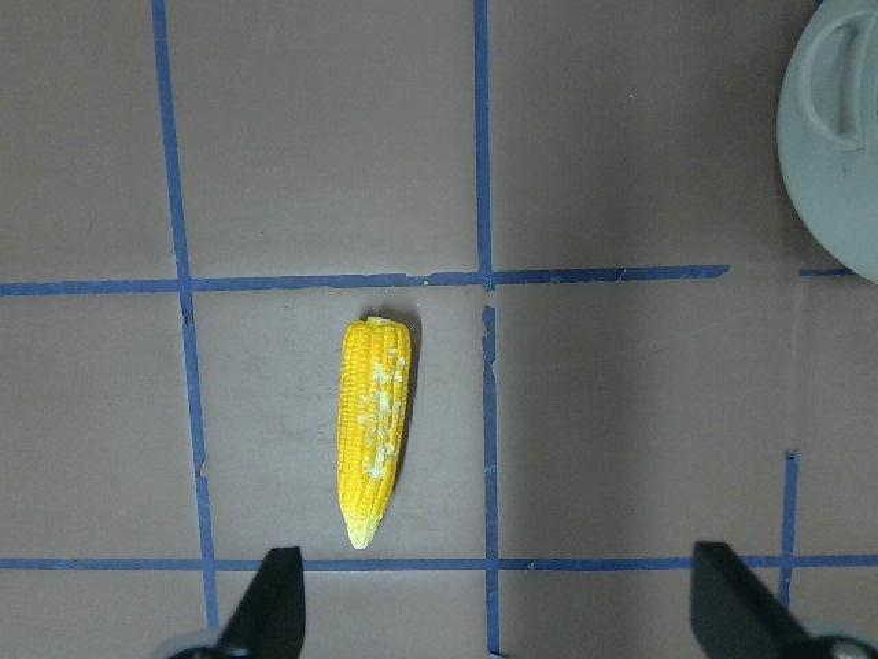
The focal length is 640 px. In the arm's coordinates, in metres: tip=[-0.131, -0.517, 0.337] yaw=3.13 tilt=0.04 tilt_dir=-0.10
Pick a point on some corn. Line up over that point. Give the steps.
Corn: pixel (376, 350)
Where the gripper would land: (478, 357)
Gap right in the image ≈ -0.074 m
Gap up in the image ≈ 0.012 m
Image right, in the arm's axes = (cos(yaw), sin(yaw)) = (cos(3.13), sin(3.13)) = (-1.000, 0.012)
Image up, in the arm's axes = (-sin(yaw), cos(yaw)) = (-0.012, -1.000)
Move = gap right * image right + gap up * image up = -0.074 * (-1.000, 0.012) + 0.012 * (-0.012, -1.000) = (0.074, -0.013) m
New position = tip + move = (-0.131, -0.517) + (0.074, -0.013) = (-0.057, -0.530) m
Length of the move = sqrt(0.074^2 + (-0.013)^2) = 0.075 m
Lined up already (within 0.02 m)? 0.075 >= 0.02, so no
